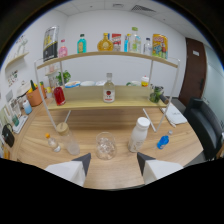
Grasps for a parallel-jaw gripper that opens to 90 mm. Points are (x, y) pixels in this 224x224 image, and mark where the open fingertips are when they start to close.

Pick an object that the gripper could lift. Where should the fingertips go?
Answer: [[166, 133], [169, 140]]

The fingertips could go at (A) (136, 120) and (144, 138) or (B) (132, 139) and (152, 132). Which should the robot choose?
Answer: A

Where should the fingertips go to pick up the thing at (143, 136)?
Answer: [[131, 126], [150, 132]]

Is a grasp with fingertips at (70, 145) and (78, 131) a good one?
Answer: No

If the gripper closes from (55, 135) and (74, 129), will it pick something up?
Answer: Yes

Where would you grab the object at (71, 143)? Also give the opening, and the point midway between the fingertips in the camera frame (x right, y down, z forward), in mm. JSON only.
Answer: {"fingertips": [[57, 138], [73, 129]], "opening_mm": 60, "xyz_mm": [-144, 66, 236]}

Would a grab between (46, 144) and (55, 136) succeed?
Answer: Yes

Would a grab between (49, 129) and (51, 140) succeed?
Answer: No

